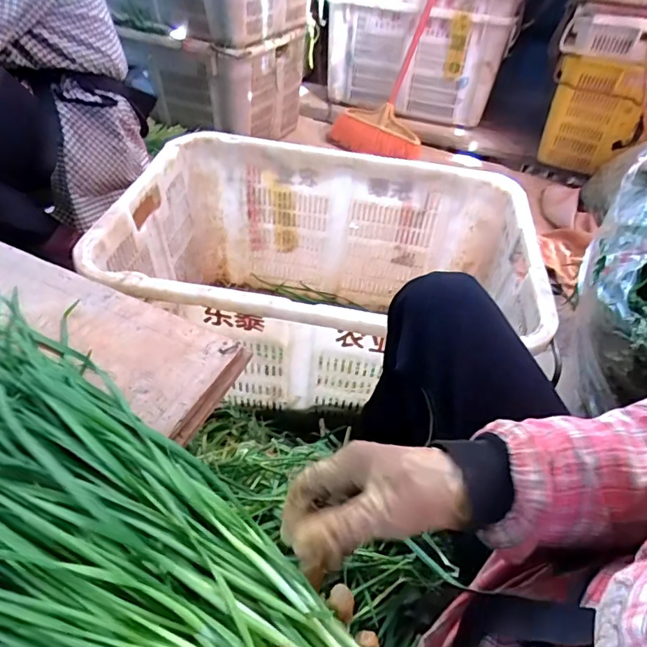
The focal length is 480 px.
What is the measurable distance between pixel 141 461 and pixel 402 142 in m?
1.454

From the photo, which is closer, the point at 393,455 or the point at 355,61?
the point at 393,455

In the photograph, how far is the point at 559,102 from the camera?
1.403m

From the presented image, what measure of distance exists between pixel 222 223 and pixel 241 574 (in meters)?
0.851

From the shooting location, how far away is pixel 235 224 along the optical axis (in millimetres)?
1055

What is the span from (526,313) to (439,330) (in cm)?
28.4

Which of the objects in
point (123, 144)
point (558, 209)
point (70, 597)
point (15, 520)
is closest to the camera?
point (70, 597)

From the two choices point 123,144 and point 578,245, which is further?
point 578,245

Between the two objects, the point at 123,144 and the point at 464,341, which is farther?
the point at 123,144

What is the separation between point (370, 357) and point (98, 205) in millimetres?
624

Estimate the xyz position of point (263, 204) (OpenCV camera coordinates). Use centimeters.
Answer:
(-12.7, -25.1, 101.3)

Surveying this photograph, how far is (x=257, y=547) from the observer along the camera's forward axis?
1.074 ft

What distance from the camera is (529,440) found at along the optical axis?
0.317m

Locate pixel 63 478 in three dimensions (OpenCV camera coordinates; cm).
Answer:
(-18.9, 11.3, 35.1)

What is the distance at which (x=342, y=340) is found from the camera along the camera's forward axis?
0.667 meters

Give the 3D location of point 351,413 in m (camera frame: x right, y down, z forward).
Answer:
(0.045, 0.149, 0.793)

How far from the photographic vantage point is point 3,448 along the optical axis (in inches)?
14.66

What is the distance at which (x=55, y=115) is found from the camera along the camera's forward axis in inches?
33.68

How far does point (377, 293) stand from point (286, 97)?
0.856 meters

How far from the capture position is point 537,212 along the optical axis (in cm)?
147.4

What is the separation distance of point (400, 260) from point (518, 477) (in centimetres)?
79.6

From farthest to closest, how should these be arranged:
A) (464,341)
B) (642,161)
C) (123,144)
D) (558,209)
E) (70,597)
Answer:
(558,209) → (123,144) → (642,161) → (464,341) → (70,597)

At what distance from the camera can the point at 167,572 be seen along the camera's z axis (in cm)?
30.3
